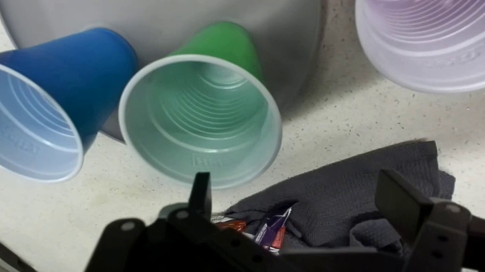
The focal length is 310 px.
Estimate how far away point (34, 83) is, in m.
0.168
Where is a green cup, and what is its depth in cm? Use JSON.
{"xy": [200, 120], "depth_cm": 24.3}
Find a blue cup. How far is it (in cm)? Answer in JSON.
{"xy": [42, 89], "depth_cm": 17.0}
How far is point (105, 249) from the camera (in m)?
0.094
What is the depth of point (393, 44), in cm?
17.2
